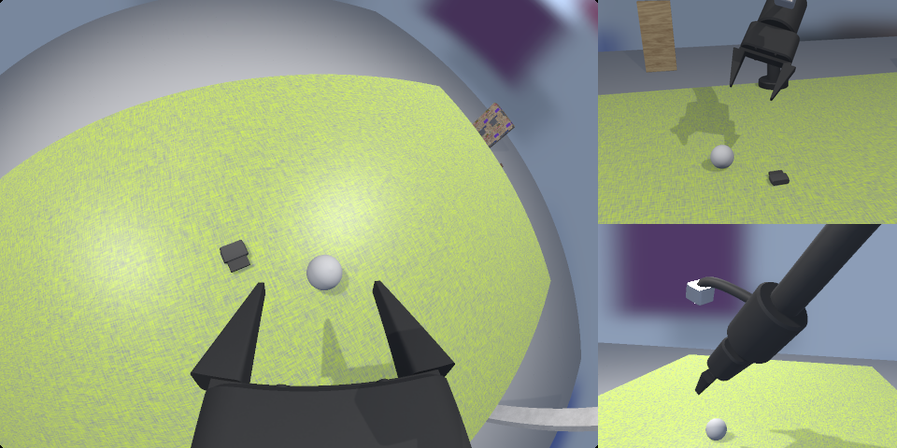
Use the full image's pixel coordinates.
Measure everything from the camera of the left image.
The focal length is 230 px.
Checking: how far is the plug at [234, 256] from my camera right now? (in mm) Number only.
243
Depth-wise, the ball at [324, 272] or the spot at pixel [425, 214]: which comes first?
ball at [324, 272]
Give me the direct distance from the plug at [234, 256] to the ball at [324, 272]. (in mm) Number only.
98
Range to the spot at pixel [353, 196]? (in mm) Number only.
326
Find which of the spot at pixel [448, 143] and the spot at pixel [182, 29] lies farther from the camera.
spot at pixel [182, 29]
